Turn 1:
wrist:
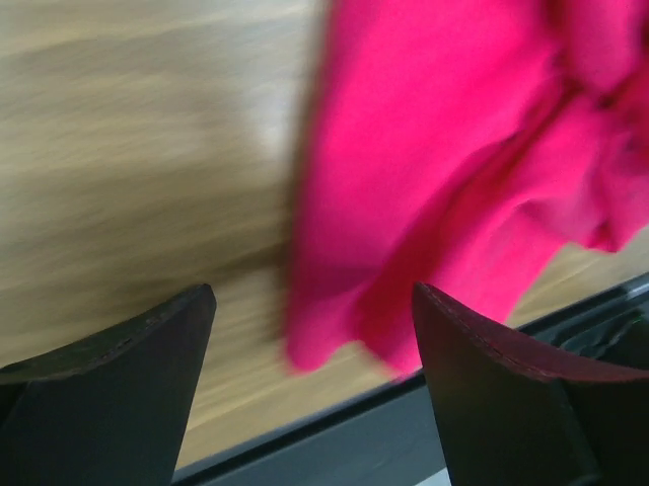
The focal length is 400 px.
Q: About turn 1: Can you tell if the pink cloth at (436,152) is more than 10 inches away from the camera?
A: nope
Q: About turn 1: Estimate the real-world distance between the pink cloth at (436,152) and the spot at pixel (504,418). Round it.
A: 5 inches
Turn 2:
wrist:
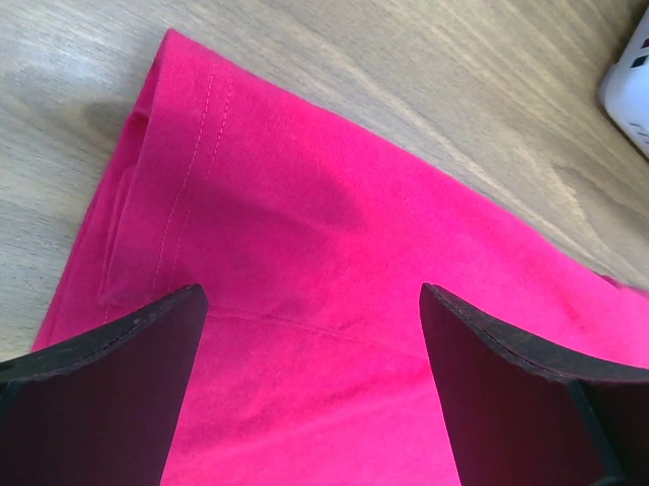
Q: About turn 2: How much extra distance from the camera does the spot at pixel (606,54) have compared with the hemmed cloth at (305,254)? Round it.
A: 2 inches
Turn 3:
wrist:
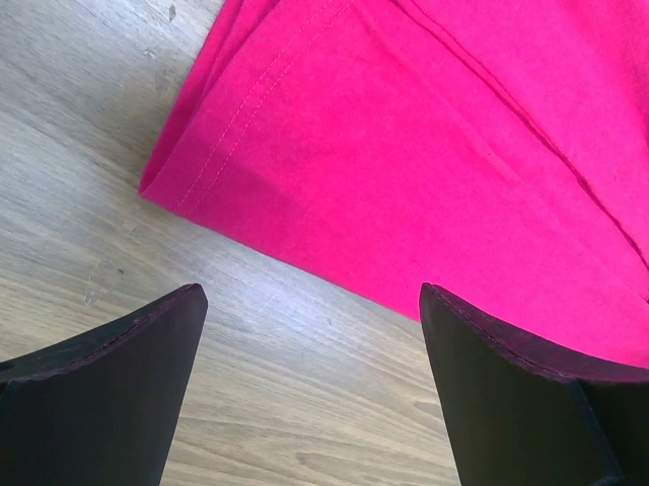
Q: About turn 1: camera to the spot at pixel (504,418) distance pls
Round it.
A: 3 inches
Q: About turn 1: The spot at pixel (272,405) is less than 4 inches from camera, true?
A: nope
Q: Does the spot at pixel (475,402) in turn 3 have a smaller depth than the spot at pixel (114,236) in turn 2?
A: yep
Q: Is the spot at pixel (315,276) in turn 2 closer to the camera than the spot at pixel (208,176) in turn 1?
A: nope
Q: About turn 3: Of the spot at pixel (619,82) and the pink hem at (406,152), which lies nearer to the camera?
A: the pink hem at (406,152)
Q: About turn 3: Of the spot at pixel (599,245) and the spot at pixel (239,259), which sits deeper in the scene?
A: the spot at pixel (599,245)
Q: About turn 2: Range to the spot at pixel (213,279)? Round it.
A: 6 inches
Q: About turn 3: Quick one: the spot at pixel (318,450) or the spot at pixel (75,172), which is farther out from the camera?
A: the spot at pixel (318,450)
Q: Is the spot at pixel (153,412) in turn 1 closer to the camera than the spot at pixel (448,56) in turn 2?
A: yep
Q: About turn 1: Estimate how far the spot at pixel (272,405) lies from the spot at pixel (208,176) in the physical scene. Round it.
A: 5 inches
